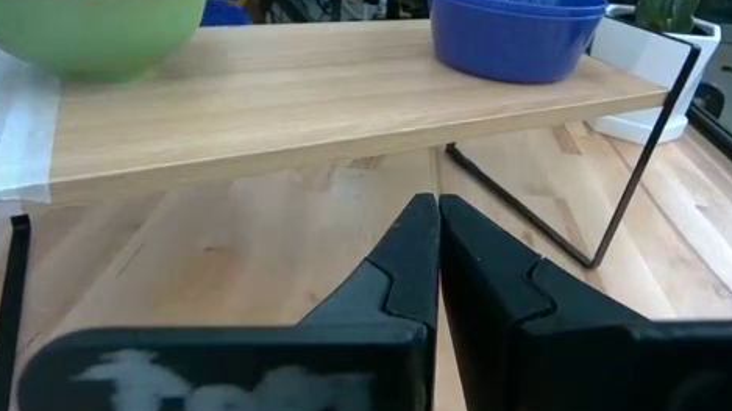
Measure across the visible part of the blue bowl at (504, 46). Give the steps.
Actual size ~ 9.8 cm
Opposite edges: (431, 28), (582, 52)
Size in the image = sqrt((582 - 431)**2 + (52 - 28)**2) = 153 px
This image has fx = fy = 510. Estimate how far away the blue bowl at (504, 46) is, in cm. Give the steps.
Distance from the camera = focal length * actual size / size in the image = 510 * 9.8 / 153 = 32.7 cm
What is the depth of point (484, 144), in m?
0.57
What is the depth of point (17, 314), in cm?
29.5
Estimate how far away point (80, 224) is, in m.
0.38
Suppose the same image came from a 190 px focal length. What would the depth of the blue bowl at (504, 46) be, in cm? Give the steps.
Distance from the camera = focal length * actual size / size in the image = 190 * 9.8 / 153 = 12.2 cm
